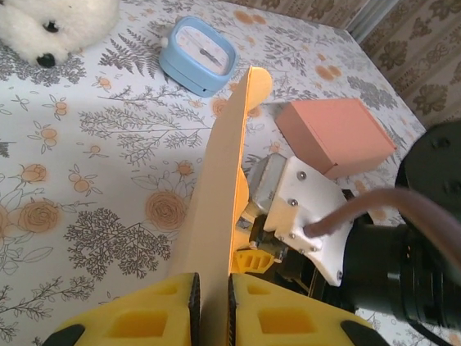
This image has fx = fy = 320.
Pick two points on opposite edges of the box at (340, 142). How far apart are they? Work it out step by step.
Actual span ≈ 13.2 cm
Edge pixels: (305, 100), (364, 171)
Span in the image = √((364 - 305)² + (171 - 100)²) = 92 px
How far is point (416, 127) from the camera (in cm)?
63.0
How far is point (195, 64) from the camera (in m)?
0.369
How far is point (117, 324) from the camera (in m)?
0.062
